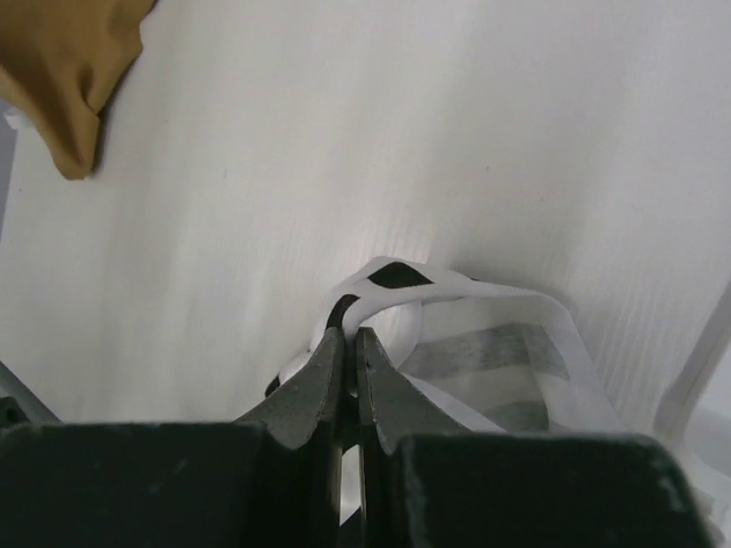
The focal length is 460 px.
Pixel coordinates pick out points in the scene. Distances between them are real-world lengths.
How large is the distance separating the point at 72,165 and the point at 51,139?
2.5 centimetres

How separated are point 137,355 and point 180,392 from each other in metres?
0.06

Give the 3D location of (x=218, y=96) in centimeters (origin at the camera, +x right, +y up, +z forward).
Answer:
(-10.8, 13.0, 33.1)

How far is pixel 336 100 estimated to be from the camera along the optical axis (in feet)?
0.90

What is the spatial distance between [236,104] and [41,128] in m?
0.20

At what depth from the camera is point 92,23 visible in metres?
0.39

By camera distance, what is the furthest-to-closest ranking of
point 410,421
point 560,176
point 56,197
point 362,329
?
point 56,197, point 560,176, point 362,329, point 410,421

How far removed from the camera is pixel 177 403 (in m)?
0.34

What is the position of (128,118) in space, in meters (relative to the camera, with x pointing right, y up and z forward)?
(-0.207, 0.135, 0.392)

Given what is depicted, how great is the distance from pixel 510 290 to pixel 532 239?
26mm

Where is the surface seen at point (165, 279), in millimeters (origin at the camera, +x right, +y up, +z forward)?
(-158, -5, 356)

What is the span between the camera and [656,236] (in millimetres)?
186

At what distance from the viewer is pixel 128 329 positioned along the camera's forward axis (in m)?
0.38

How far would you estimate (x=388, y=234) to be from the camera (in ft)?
0.83

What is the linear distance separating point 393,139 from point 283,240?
0.10 meters

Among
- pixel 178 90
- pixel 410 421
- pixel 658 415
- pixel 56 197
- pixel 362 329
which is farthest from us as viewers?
pixel 56 197

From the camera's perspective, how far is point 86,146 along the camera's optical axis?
1.301ft

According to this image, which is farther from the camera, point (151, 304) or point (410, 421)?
point (151, 304)

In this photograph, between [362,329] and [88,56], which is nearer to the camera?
[362,329]

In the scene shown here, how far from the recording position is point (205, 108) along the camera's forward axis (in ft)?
1.11

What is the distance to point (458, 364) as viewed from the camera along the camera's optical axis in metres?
0.22

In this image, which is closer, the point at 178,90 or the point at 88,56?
the point at 178,90

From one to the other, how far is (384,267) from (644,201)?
0.11 m
